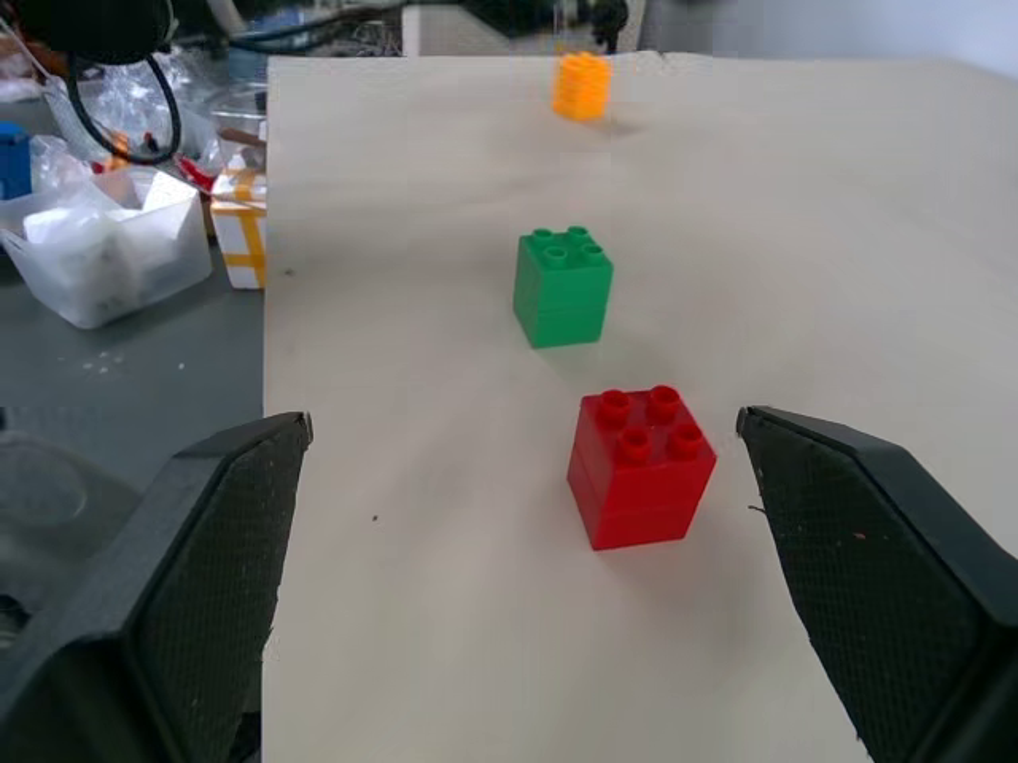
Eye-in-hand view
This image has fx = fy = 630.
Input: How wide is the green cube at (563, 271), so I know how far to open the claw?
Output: 4.1 cm
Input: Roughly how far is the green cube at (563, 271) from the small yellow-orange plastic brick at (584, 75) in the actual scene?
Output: 30.7 cm
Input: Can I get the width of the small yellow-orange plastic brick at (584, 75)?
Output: 4.2 cm
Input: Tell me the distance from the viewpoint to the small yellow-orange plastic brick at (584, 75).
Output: 48.4 cm
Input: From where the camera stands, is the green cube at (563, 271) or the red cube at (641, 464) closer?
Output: the red cube
